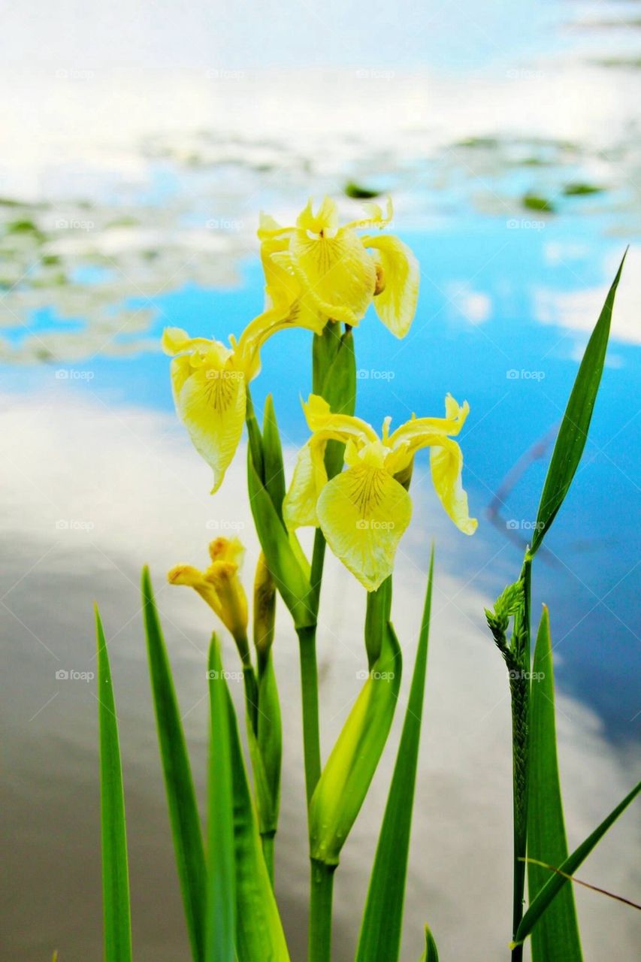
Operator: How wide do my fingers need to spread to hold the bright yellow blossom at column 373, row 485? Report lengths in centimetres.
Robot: 8.7
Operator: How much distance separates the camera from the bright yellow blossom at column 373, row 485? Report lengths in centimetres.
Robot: 49.3
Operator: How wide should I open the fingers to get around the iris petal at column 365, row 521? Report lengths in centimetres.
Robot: 3.6
